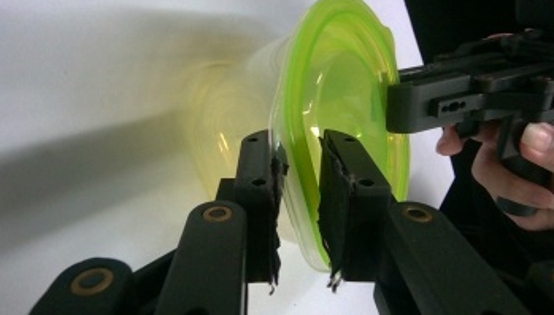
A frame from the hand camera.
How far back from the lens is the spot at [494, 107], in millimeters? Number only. 168
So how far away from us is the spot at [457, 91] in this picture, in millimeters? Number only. 168
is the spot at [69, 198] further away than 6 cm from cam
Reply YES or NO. YES
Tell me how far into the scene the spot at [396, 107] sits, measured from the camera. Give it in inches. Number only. 6.4
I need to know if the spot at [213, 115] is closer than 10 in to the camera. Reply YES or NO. YES
